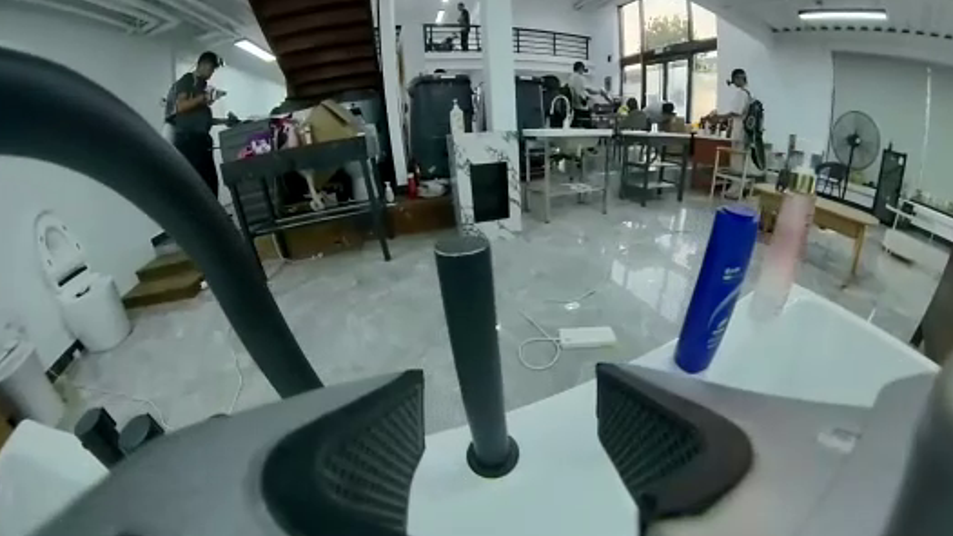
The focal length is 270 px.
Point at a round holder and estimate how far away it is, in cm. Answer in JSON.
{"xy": [492, 464], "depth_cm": 18.7}
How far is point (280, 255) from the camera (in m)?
1.89
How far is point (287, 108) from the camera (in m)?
2.25
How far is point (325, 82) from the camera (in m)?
3.06
